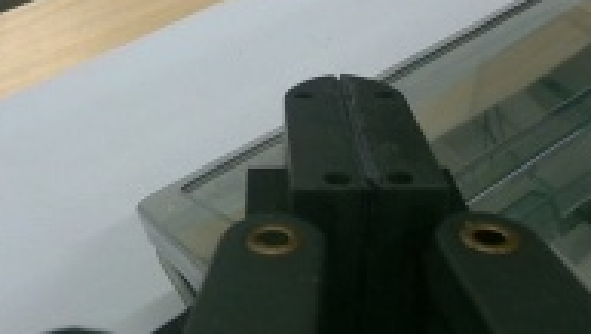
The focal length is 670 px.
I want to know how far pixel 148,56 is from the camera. That's 32.7 centimeters.
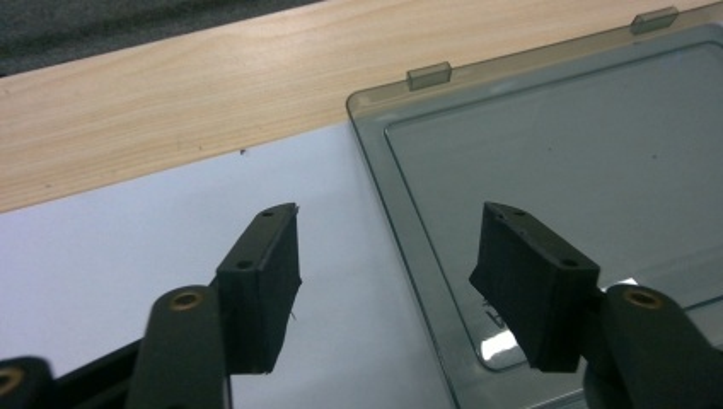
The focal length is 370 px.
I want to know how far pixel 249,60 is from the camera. That's 20.7 centimeters.
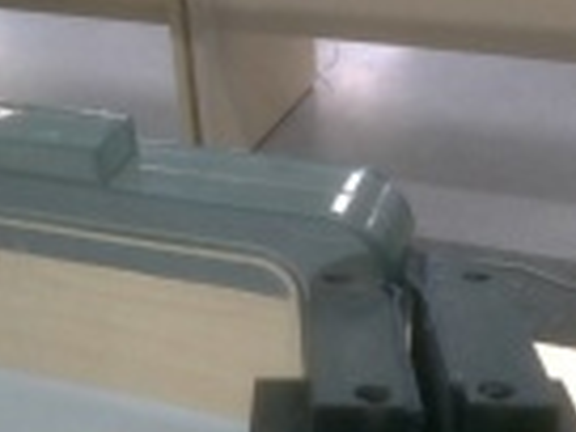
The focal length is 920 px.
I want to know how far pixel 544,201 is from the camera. That's 174.0 centimeters.
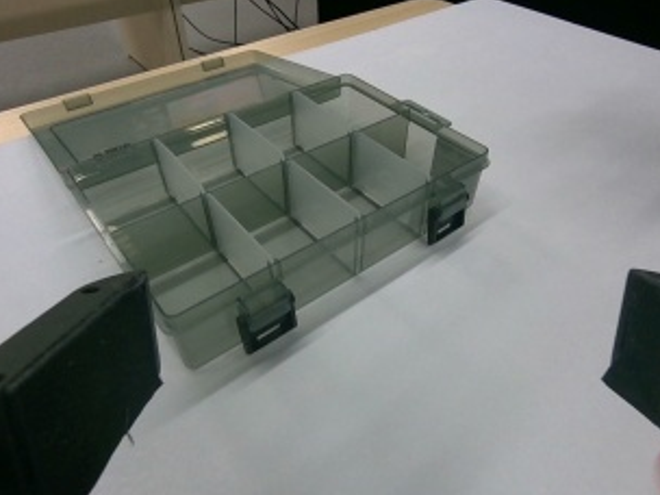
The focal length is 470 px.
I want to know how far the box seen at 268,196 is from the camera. That's 26.2 centimeters.
